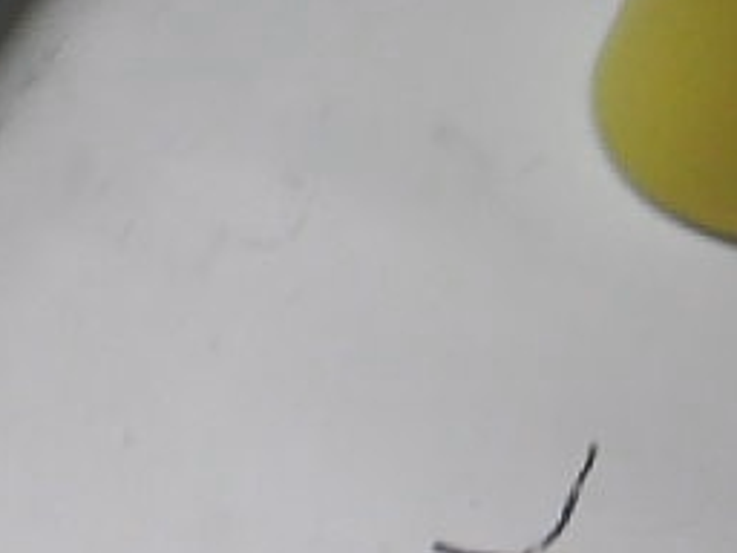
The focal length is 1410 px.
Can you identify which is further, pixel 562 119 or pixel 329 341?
pixel 562 119

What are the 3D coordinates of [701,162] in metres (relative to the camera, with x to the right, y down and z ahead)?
(0.062, -0.021, 0.259)

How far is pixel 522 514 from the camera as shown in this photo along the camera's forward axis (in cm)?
25.5

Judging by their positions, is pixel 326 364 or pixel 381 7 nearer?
pixel 326 364

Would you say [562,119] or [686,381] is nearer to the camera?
[686,381]

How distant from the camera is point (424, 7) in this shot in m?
0.300

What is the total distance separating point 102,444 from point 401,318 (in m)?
0.059

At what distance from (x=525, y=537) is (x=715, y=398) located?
0.048 meters

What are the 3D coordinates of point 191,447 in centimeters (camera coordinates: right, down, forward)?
(-3.1, 3.0, 25.3)

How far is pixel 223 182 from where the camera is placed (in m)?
0.276

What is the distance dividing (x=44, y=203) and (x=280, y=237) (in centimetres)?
4.4

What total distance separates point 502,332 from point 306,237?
0.042 metres

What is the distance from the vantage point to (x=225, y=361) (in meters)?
0.260

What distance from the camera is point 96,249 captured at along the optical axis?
10.49 inches

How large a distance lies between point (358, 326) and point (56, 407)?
0.056 metres

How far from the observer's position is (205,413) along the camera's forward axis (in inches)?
10.06

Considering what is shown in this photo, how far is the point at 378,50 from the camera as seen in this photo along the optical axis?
0.964 ft

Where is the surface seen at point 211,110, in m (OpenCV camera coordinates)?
(-0.031, -0.033, 0.282)

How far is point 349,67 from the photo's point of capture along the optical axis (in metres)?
0.291

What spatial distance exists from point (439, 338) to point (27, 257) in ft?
0.254

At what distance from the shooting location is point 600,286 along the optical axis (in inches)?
10.88
